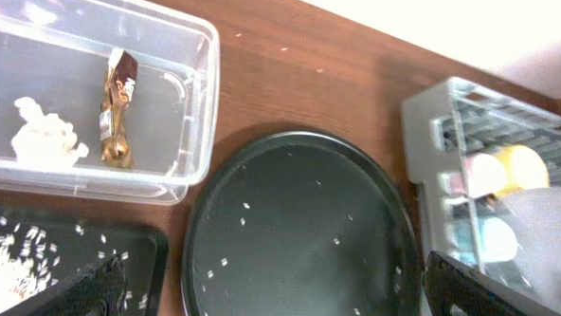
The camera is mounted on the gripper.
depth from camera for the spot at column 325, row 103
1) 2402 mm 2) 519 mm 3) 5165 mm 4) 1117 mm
2)
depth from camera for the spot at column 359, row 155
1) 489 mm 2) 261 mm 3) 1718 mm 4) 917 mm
1)
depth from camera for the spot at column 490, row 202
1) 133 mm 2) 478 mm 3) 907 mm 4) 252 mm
2)
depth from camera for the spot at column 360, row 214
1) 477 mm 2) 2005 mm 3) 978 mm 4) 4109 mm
1)
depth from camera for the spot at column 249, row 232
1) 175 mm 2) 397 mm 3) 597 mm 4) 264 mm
2)
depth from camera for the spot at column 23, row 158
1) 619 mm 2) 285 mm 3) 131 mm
2)
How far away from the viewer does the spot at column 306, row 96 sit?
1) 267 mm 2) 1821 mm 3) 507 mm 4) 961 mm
3)
